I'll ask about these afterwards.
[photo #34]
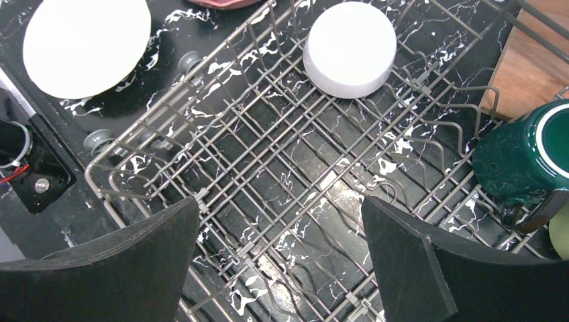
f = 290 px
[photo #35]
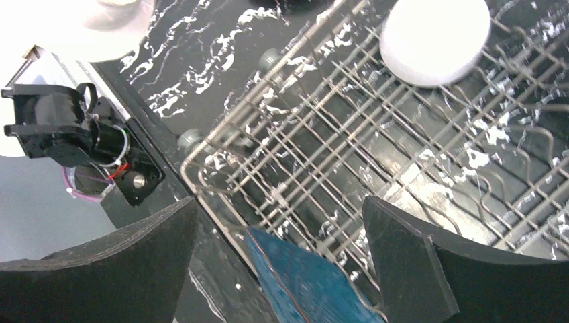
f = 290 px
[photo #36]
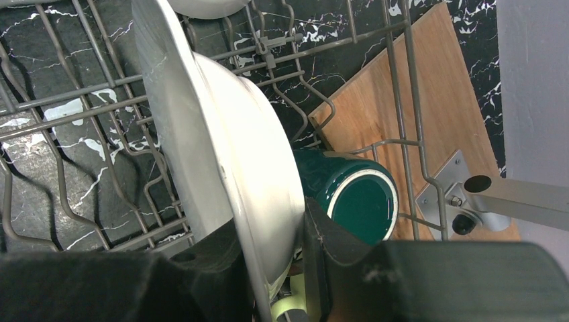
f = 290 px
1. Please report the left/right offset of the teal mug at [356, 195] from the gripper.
0.05 m to the right
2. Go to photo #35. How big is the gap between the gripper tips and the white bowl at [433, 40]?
0.24 m
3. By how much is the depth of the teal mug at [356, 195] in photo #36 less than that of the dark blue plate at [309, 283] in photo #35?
0.04 m
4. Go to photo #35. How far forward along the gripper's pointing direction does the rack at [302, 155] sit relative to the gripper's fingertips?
0.16 m
